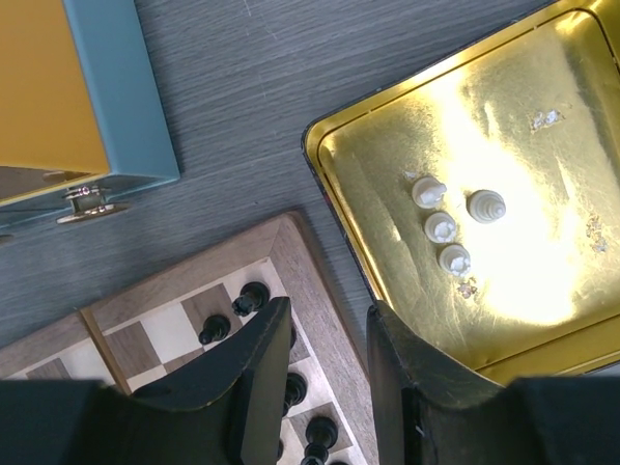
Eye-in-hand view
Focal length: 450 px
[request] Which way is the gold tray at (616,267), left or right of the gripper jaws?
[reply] Right!
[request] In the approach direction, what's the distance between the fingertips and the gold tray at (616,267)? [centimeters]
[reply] 7.7 cm.
